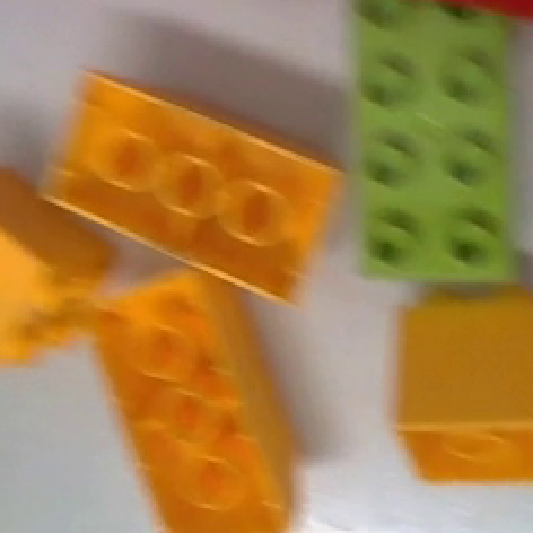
Q1. Suppose I rotate this shot 90° clockwise to make it portrait. Will the green lego located at (437,208) sit higher or lower in the frame than the orange lego located at (186,181)?
A1. lower

Q2. In a pixel editor, which arrow, left or right, would you hold to drag a marker placed on the orange lego located at (186,181) over to the orange-yellow brick located at (477,412)?
A2. right

Q3. If the robot turns its camera a little to the right, does the orange-yellow brick located at (477,412) move toward the middle of the view?
A3. yes

Q4. If the photo is revealed on screen with an upward wipe, which of the green lego located at (437,208) or the orange-yellow brick located at (477,412) shows up first?
A4. the orange-yellow brick

